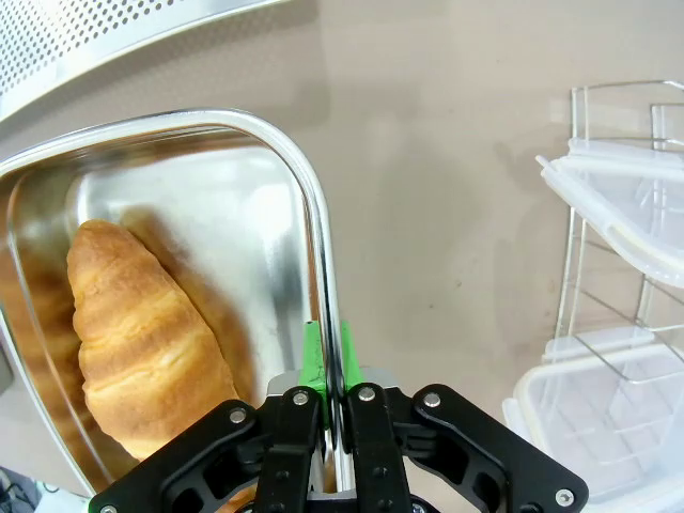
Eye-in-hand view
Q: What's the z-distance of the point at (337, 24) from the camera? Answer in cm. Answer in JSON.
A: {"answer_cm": 22.9}
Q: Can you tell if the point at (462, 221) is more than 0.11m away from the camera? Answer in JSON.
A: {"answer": true}
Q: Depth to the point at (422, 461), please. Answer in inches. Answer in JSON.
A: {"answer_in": 4.0}
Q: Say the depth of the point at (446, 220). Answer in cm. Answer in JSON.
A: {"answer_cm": 26.7}
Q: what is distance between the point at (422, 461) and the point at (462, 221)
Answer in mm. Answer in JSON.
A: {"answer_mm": 196}
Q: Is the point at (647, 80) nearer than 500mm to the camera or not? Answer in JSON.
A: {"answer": true}
